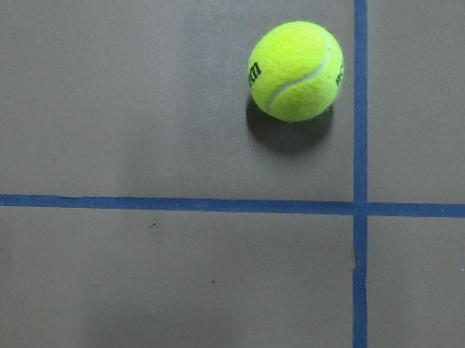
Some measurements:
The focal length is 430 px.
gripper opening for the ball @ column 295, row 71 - 64mm
